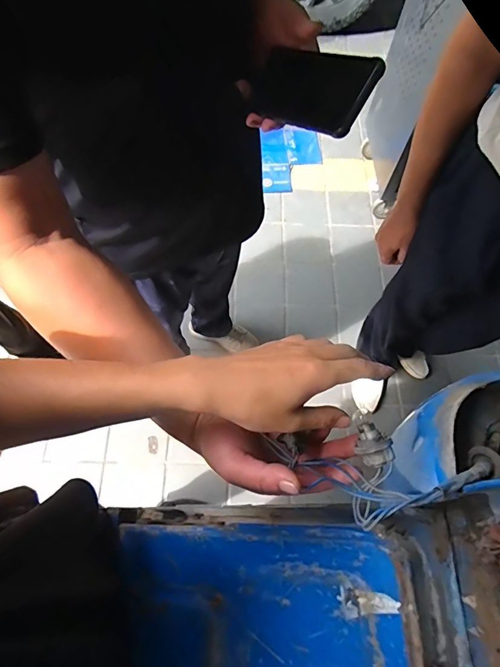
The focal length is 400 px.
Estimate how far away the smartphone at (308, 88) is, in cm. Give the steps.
Opposite edges: (248, 79), (373, 91)
True span across the view: about 13.7 cm
Apparent span = sqrt((373 - 248)^2 + (91 - 79)^2) = 126 px
Distance = focal length * true span / apparent span = 400 * 13.7 / 126 = 43.5 cm
